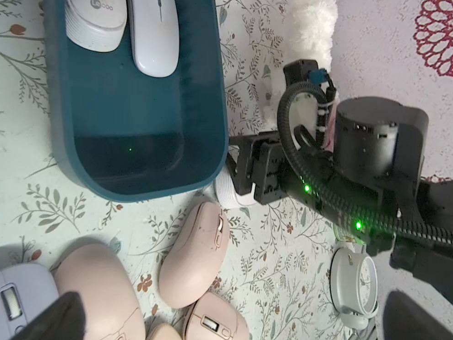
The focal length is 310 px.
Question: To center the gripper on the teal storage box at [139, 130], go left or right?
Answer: Left for the teal storage box at [139, 130].

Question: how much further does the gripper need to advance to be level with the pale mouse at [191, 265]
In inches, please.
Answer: 6.3 in in the pointing direction.

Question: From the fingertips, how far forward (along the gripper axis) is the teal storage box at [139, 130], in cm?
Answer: Around 22.0 cm forward.

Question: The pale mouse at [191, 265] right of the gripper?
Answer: No.

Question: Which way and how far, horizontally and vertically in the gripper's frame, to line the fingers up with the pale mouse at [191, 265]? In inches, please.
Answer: The in-plane displacement from the gripper axis to the pale mouse at [191, 265] amounts to 1.9 in left and 6.5 in down.

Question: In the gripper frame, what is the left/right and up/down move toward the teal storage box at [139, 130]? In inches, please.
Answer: It's 4.0 in left and 2.1 in down in the gripper's frame.

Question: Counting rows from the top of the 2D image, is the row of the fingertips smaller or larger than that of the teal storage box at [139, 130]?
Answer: The row number is larger for the fingertips.

